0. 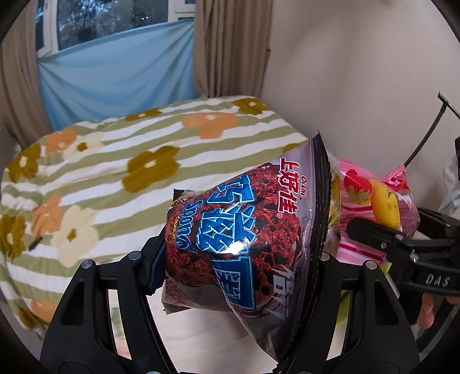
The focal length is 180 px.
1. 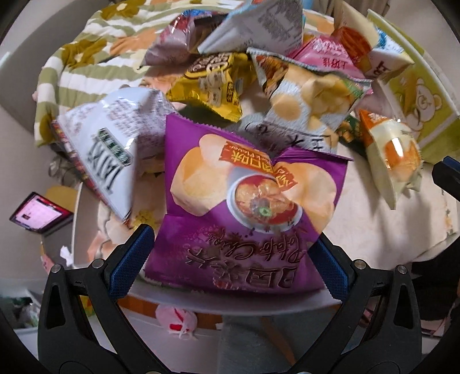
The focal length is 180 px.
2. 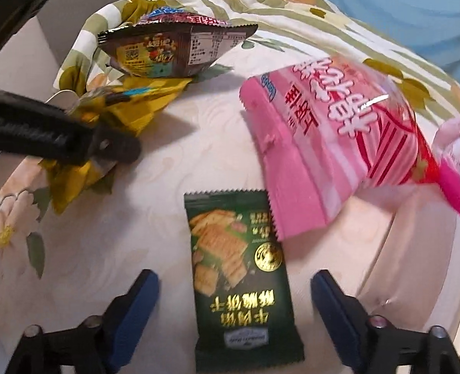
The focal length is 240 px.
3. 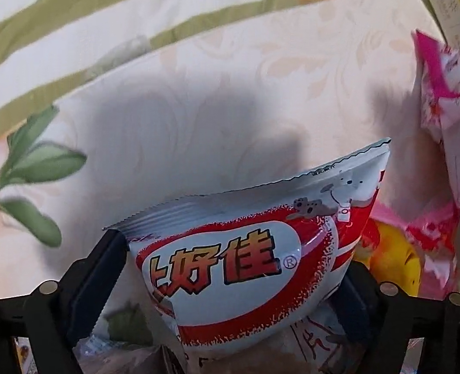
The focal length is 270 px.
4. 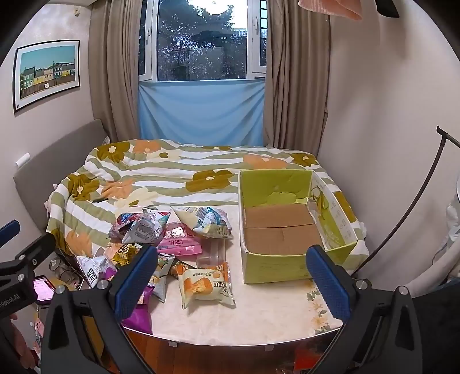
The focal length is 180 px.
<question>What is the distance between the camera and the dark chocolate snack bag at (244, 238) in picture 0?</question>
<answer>About 6.2 centimetres.</answer>
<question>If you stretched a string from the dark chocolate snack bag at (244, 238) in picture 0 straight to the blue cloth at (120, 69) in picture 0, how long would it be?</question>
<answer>About 140.2 centimetres.</answer>
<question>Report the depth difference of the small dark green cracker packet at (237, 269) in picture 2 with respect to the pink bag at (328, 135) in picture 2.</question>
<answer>About 2.1 centimetres.</answer>
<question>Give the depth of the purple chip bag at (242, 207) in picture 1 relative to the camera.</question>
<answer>About 8.2 centimetres.</answer>
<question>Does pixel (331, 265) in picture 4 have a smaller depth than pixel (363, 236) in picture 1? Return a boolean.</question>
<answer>True</answer>
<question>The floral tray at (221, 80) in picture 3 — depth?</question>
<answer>About 12.6 centimetres.</answer>
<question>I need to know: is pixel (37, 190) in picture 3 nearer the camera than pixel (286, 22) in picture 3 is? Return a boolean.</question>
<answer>True</answer>
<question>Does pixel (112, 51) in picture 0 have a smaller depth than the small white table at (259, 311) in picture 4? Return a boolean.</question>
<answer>False</answer>
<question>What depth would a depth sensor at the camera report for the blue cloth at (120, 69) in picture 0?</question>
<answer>About 91.4 centimetres.</answer>
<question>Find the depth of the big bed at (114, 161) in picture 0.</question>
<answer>About 69.4 centimetres.</answer>
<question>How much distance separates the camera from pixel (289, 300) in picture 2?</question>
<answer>About 9.9 centimetres.</answer>
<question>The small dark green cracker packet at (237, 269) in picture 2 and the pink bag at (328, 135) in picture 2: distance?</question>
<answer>About 7.3 centimetres.</answer>
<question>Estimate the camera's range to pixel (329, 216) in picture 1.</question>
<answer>About 9.0 centimetres.</answer>
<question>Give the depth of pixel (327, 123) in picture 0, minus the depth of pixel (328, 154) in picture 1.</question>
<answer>79.3 centimetres.</answer>
